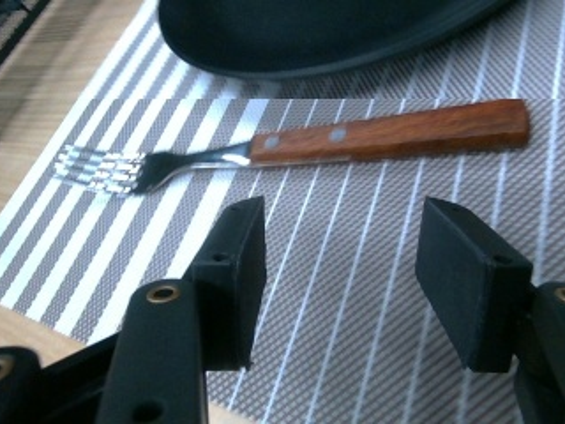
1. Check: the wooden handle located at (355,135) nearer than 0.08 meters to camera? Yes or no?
no
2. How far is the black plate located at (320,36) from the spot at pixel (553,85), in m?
Around 0.103 meters, point to point.
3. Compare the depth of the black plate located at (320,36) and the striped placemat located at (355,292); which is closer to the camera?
Should be the striped placemat.
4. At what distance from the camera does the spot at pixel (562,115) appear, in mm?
Approximately 123 millimeters.
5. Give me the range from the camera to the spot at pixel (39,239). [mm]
I'd estimate 206 millimeters.
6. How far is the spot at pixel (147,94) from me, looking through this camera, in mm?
229 millimeters.
